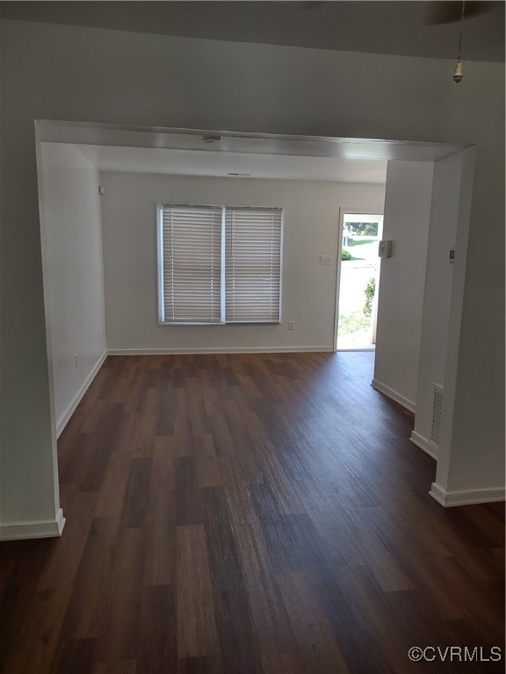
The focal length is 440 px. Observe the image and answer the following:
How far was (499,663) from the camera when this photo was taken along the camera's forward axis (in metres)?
1.60

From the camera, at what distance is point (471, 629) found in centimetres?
174

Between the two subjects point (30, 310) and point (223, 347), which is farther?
point (223, 347)

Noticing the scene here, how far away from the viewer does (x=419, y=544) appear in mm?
2248

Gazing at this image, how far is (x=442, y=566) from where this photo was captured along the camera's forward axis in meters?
2.09

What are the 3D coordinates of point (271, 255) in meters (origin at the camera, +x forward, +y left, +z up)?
(6.33, -0.27, 1.18)

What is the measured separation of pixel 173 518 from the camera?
2.45 m

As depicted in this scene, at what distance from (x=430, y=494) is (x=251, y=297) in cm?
414

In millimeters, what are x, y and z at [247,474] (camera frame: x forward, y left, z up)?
(2947, 39, -930)

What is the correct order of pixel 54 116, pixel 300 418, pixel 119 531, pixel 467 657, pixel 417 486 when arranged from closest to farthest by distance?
pixel 467 657 < pixel 54 116 < pixel 119 531 < pixel 417 486 < pixel 300 418

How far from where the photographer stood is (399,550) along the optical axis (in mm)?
2197

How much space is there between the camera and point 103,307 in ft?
19.4

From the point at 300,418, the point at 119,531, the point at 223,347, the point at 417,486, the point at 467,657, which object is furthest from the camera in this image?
the point at 223,347

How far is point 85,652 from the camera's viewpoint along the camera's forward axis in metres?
1.62

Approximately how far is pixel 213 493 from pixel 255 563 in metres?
0.67

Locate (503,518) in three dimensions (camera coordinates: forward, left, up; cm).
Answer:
(251, -144, -104)

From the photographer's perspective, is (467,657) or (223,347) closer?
(467,657)

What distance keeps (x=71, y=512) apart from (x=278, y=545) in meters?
1.19

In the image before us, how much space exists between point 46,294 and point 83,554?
1288 millimetres

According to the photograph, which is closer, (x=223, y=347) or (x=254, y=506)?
(x=254, y=506)

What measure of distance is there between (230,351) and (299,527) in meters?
4.20

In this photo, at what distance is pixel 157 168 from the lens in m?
5.50

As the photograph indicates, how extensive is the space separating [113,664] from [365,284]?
22.3 feet
